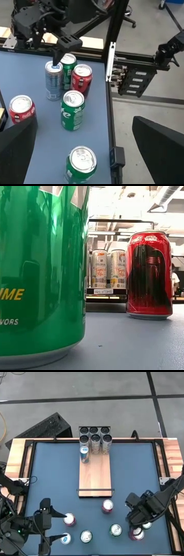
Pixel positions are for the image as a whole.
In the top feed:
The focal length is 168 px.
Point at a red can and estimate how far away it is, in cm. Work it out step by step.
Pixel: (22, 109)
Opposite edges: (9, 113), (32, 101)
Apparent size = sqrt((32 - 9)^2 + (113 - 101)^2) = 26 px
Physical size ≈ 6.2 cm
Distance = focal length * physical size / apparent size = 168 * 6.2 / 26 = 40.1 cm
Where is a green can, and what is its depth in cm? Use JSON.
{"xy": [68, 66], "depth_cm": 52.7}
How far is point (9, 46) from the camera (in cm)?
73.5
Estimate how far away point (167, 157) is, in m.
0.07
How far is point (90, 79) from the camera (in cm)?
50.8
